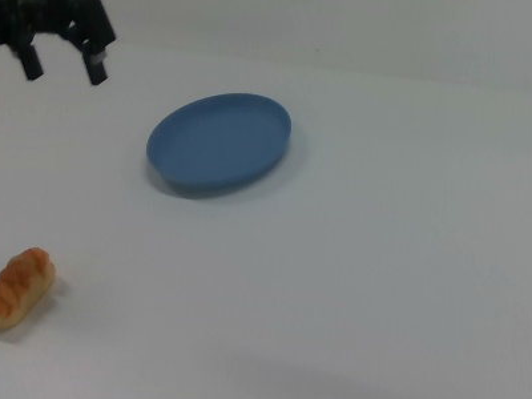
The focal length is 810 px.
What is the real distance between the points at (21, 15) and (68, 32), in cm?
5.5
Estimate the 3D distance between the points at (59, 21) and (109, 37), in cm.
5.4
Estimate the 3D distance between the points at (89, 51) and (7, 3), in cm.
10.7
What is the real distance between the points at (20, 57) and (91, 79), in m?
0.096
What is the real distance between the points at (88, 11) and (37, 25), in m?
0.074
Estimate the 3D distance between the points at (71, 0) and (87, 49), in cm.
5.4
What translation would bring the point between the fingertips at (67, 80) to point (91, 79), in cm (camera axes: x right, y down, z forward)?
3.7, 0.0, -3.3
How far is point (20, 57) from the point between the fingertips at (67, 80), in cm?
5.7
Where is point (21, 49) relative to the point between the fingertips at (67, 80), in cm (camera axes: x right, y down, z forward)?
-4.9, -3.4, -0.3
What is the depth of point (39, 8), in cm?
84.7
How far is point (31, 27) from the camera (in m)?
0.870
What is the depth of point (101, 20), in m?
0.846
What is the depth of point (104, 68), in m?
0.876
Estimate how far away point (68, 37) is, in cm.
84.7
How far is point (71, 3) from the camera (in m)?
0.837
